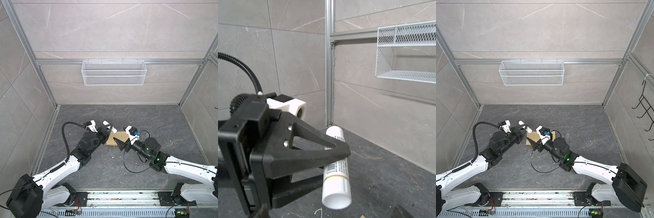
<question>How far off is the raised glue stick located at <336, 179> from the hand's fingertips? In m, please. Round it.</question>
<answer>0.03 m.</answer>
